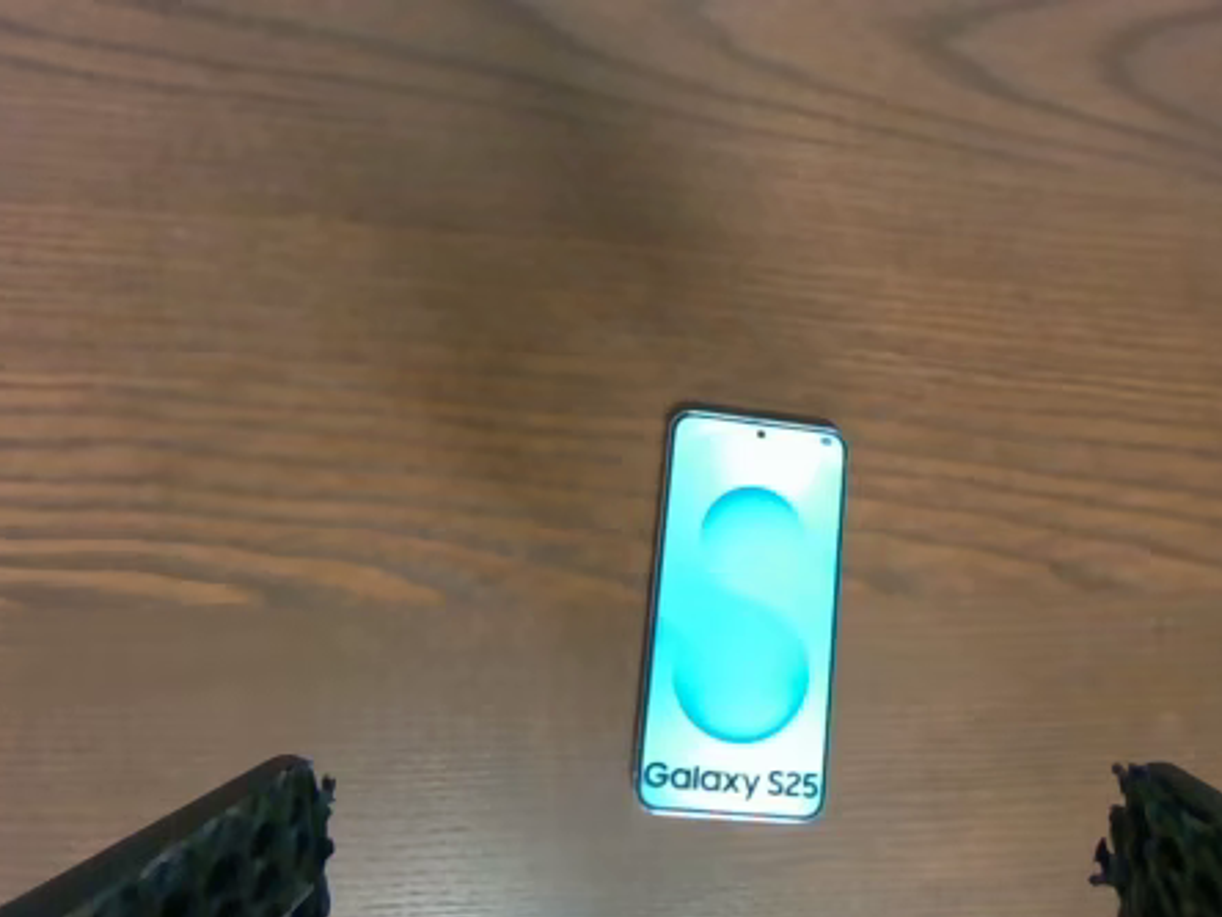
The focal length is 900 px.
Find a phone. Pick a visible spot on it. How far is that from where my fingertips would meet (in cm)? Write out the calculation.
Where the fingertips would meet: at (708, 814), depth ≈ 9.5 cm
Phone: at (744, 590), depth ≈ 33.1 cm
Ahead = object depth − fingertip depth = 33.1 − 9.5 = 23.6 cm
Right of the fingertips ≈ 1.1 cm
Down from the fingertips ≈ 0.1 cm
Total distance = √(ahead² + right² + down²) = √(23.6² + 1.1² + 0.1²) = 23.6 cm
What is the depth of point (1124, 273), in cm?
39.6
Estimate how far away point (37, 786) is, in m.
0.285
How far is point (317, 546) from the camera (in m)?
0.313
